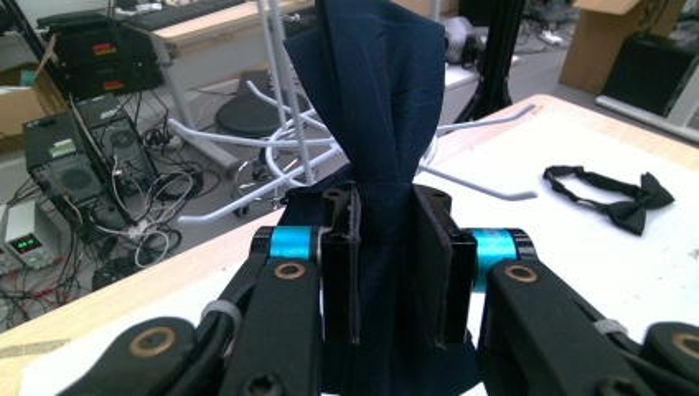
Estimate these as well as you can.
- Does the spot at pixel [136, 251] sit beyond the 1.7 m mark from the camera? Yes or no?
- No.
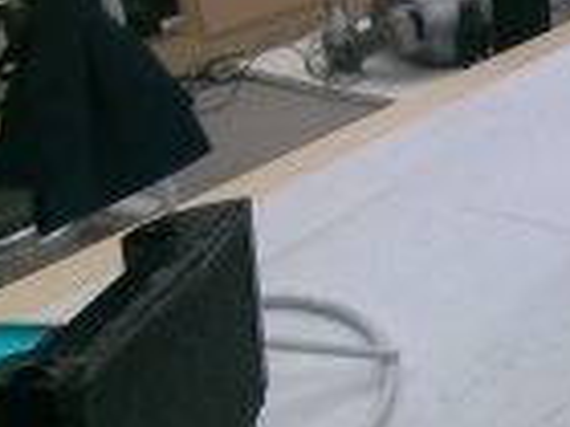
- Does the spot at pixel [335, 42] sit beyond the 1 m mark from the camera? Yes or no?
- Yes.
